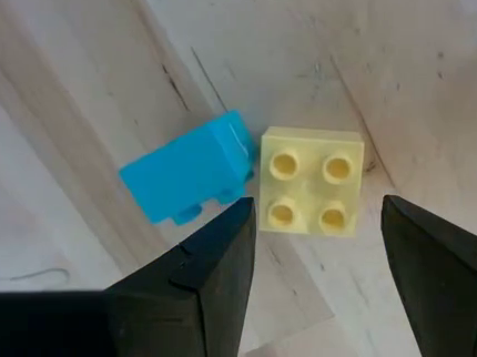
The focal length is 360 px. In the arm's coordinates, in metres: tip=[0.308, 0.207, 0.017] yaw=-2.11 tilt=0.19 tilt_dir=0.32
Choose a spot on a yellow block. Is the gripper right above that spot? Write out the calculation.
Yellow block: pixel (312, 157)
Where the gripper would land: (328, 213)
Gap right in the picture ≈ -0.005 m
Gap up in the picture ≈ 0.017 m
Picture right, in the arm's axes = (cos(yaw), sin(yaw)) = (cos(-2.11), sin(-2.11)) = (-0.513, -0.858)
Picture up, in the arm's axes = (-sin(yaw), cos(yaw)) = (0.858, -0.513)
Move = gap right × picture right + gap up × picture up = -0.005 × (-0.513, -0.858) + 0.017 × (0.858, -0.513) = (0.017, -0.004) m
Target = tip + move = (0.308, 0.207) + (0.017, -0.004) = (0.325, 0.203) m
Length of the move = √(0.017² + (-0.004)²) = 0.017 m
Lined up (within 0.02 m)? 0.017 < 0.02, so yes
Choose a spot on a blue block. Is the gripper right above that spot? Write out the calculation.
Blue block: pixel (196, 170)
Where the gripper would land: (328, 213)
Gap right in the picture ≈ -0.037 m
Gap up in the picture ≈ 0.015 m
Picture right, in the arm's axes = (cos(yaw), sin(yaw)) = (cos(-2.11), sin(-2.11)) = (-0.513, -0.858)
Picture up, in the arm's axes = (-sin(yaw), cos(yaw)) = (0.858, -0.513)
Move = gap right × picture right + gap up × picture up = -0.037 × (-0.513, -0.858) + 0.015 × (0.858, -0.513) = (0.032, 0.024) m
Target = tip + move = (0.308, 0.207) + (0.032, 0.024) = (0.340, 0.231) m
Length of the move = √(0.032² + 0.024²) = 0.040 m
Lined up (within 0.02 m)? 0.040 ≥ 0.02, so no
